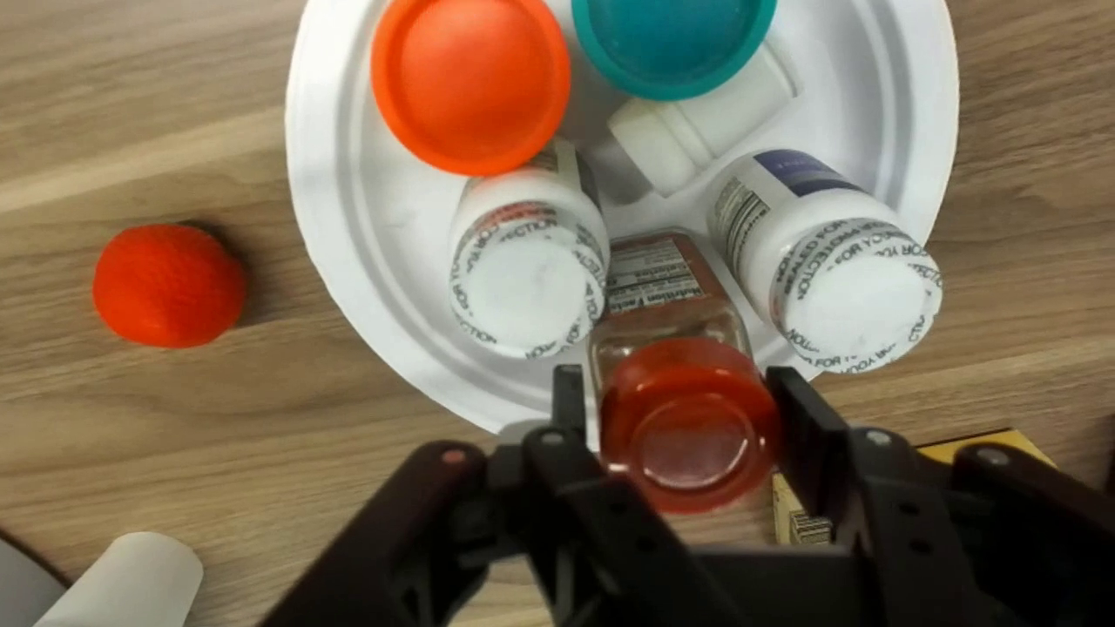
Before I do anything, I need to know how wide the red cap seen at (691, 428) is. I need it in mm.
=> 42
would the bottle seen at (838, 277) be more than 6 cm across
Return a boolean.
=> false
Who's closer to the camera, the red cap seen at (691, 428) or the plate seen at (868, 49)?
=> red cap
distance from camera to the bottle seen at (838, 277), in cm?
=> 15.8
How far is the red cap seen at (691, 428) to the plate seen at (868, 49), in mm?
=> 145
